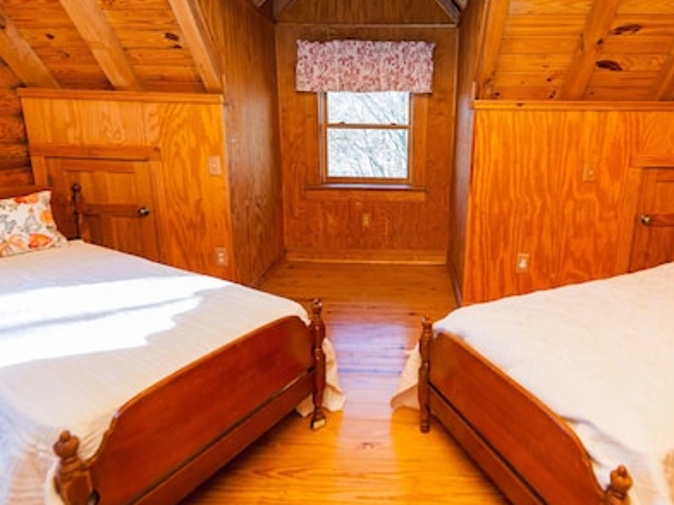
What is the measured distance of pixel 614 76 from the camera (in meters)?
2.39

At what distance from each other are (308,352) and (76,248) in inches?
60.8

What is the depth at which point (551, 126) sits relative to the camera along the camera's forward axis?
2619 millimetres

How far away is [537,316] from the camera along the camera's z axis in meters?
1.65

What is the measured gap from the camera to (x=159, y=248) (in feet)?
10.9

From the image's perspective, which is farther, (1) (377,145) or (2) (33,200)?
(1) (377,145)

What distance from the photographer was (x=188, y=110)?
2975mm

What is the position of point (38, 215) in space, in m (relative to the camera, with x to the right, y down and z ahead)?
(-1.57, -0.22, 2.71)

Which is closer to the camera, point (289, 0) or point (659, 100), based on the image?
point (659, 100)

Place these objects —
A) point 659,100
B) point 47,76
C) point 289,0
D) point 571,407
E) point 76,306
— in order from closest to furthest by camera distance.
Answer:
point 571,407 → point 76,306 → point 659,100 → point 47,76 → point 289,0

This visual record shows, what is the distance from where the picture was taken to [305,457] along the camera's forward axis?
1.90 metres

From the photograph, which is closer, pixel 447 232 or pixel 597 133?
pixel 597 133

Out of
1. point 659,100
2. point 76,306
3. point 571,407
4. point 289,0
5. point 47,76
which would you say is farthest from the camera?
point 289,0

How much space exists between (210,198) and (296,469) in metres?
1.88

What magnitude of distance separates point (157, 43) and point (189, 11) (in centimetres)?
37

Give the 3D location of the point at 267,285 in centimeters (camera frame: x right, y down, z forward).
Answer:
(-51, 25, 373)

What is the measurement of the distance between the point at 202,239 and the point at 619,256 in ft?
9.25

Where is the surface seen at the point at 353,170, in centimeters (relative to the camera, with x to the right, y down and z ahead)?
(18, -77, 417)

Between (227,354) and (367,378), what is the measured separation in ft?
3.28

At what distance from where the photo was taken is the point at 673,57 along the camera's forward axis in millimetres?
2184

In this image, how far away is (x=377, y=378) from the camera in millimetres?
2380

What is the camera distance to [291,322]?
5.99 feet

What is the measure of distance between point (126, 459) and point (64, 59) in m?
2.56
